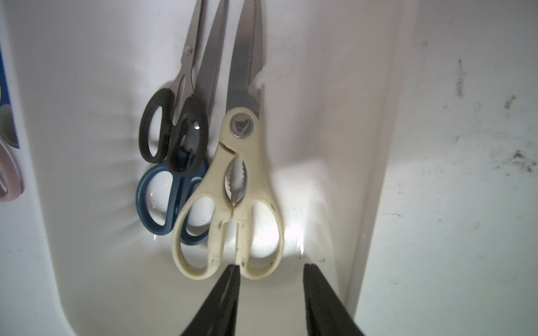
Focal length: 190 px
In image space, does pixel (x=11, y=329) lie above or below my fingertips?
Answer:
below
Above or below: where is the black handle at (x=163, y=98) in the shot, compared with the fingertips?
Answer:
above
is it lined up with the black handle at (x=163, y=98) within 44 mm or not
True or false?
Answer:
false
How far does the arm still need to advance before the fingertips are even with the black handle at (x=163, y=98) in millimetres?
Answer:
76 mm
